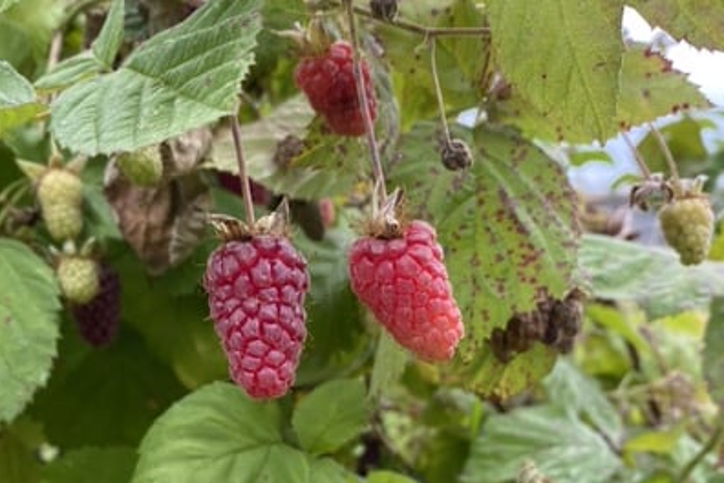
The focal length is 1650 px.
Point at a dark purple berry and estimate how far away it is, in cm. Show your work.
Pixel: (101, 310)
Endpoints: (90, 344), (112, 269)
Size in pixels = sqrt((112 - 90)^2 + (344 - 269)^2) = 78 px
True size: about 2.0 cm
Depth = focal length * true size / size in pixels = 1650 * 2.0 / 78 = 42.3 cm
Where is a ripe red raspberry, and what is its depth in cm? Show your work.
Pixel: (258, 310)
Endpoints: (251, 236), (267, 397)
Size in pixels = sqrt((267 - 251)^2 + (397 - 236)^2) = 162 px
True size: about 3.0 cm
Depth = focal length * true size / size in pixels = 1650 * 3.0 / 162 = 30.6 cm
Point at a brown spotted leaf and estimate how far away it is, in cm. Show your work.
Pixel: (494, 224)
Endpoints: (456, 128), (529, 310)
Size in pixels = sqrt((529 - 456)^2 + (310 - 128)^2) = 196 px
True size: about 4.5 cm
Depth = focal length * true size / size in pixels = 1650 * 4.5 / 196 = 37.9 cm
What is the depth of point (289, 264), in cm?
31.2
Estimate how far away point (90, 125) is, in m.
0.314
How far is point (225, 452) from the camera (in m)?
0.405
